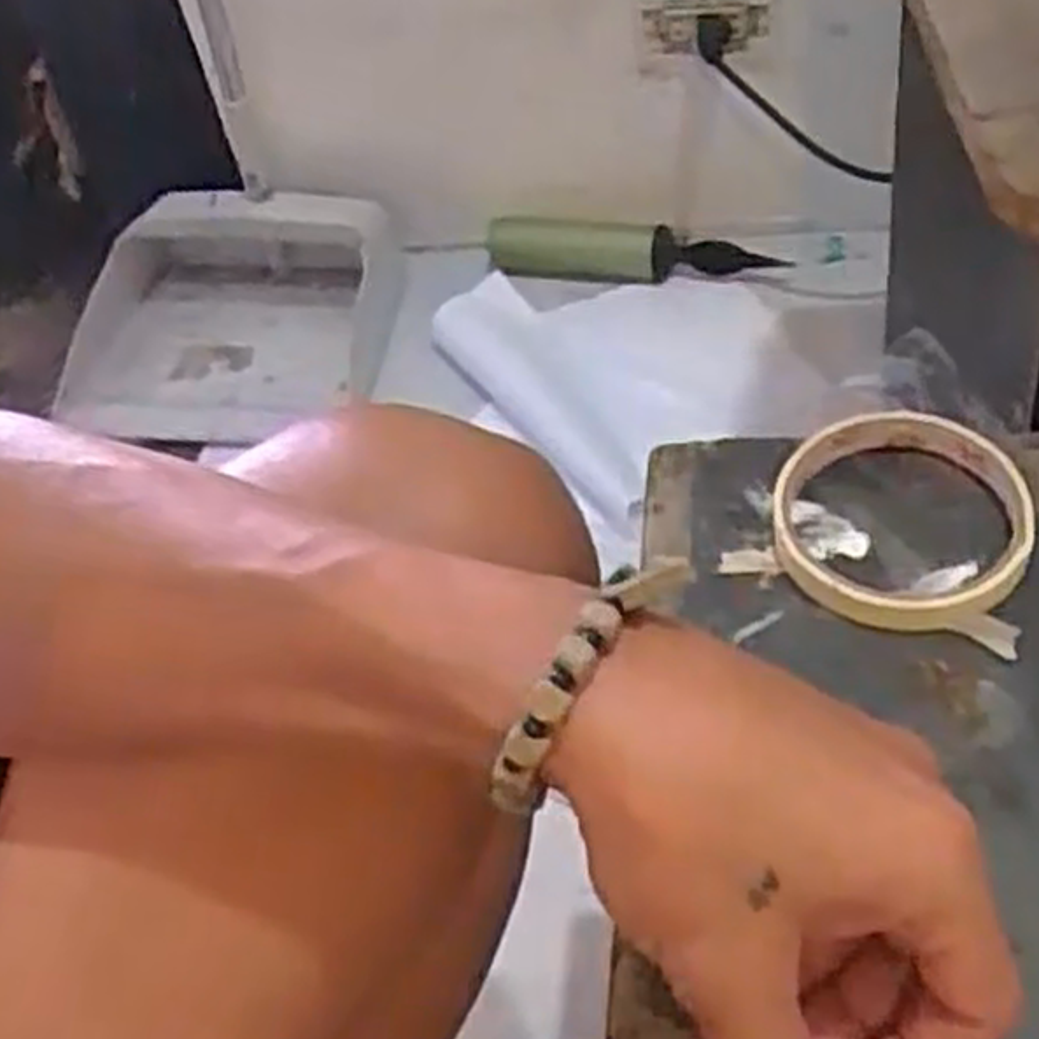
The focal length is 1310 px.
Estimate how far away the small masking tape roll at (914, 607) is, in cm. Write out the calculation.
Edges: (771, 534), (1035, 534)
Actual span ≈ 8.9 cm
Span in the image = 1035 − 771 = 264 px
Distance from the camera = focal length × actual span ÷ span in the image = 1310 × 8.9 ÷ 264 = 44.2 cm
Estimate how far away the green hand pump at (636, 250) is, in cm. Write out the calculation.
Edges: (486, 246), (788, 263)
Actual span ≈ 28.1 cm
Span in the image = √((788 − 486)² + (263 − 246)²) = 302 px
Distance from the camera = focal length × actual span ÷ span in the image = 1310 × 28.1 ÷ 302 = 121.9 cm
